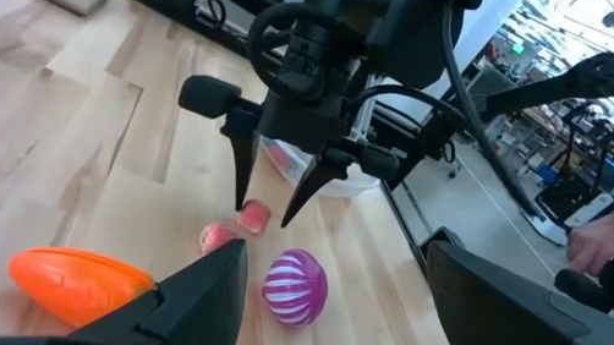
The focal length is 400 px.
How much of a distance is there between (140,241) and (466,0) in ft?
0.884

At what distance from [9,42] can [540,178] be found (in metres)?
4.559

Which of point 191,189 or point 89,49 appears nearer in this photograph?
point 191,189

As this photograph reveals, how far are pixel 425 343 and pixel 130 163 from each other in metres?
0.322

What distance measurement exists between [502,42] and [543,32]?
1.349ft

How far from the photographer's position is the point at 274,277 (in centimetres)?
29.2

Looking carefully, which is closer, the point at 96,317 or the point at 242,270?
the point at 242,270

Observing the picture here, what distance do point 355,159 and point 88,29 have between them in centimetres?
36.8

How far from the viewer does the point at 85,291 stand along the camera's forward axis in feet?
0.680

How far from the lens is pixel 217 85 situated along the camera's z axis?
31.1cm

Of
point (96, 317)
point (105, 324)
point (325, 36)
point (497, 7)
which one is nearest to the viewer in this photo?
point (105, 324)

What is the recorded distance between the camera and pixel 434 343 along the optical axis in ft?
1.283

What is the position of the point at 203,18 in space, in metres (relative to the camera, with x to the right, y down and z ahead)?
(-0.178, -0.264, 0.688)

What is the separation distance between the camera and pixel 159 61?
1.680 ft

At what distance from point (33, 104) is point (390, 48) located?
285mm

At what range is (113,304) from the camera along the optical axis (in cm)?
21.0

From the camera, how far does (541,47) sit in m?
4.380

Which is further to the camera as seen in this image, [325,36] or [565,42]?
[565,42]

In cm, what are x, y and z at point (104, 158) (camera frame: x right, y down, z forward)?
(-16.5, -1.1, 32.0)

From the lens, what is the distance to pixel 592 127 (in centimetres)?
379.7

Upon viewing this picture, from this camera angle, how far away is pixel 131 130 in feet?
1.200

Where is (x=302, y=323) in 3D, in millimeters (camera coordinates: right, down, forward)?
(-3, 112, 289)

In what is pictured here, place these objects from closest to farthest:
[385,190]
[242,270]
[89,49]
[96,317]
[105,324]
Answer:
[105,324] → [242,270] → [96,317] → [89,49] → [385,190]
